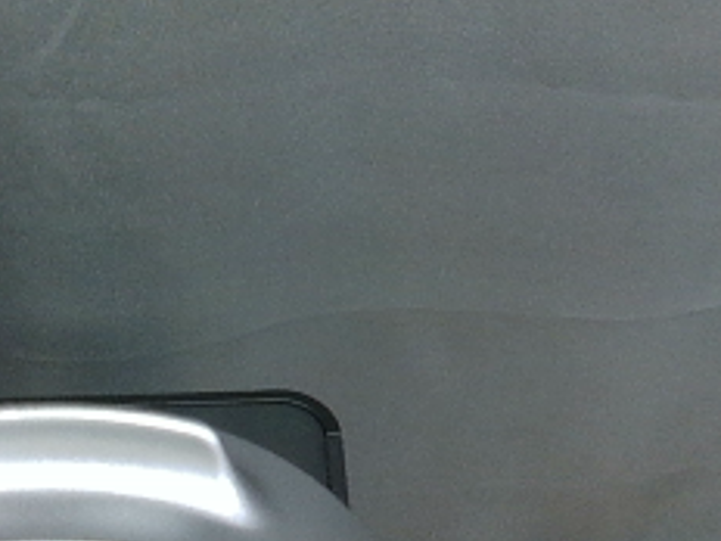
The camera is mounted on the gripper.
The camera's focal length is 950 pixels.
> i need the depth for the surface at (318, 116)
41.6 cm
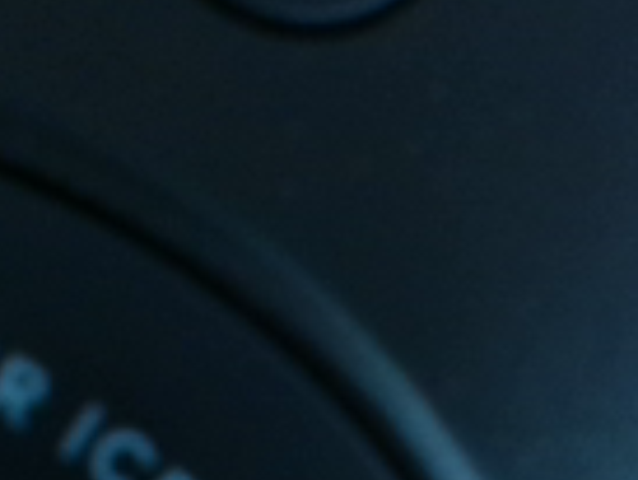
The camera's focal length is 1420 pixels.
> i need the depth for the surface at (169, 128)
5.3 cm
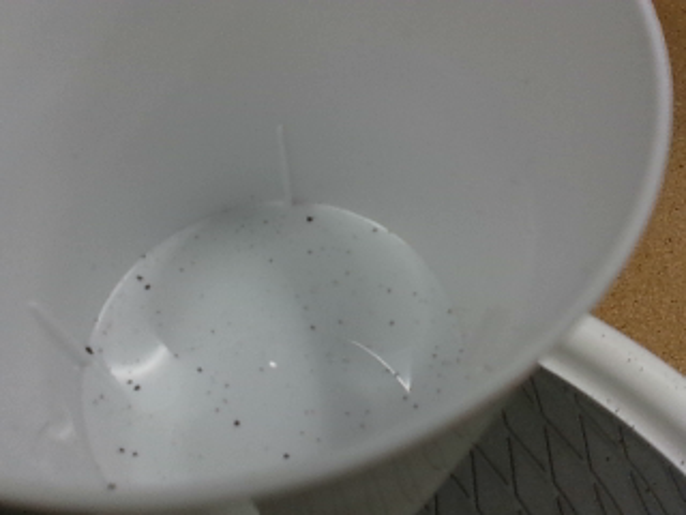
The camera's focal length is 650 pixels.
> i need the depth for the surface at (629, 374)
16.3 cm
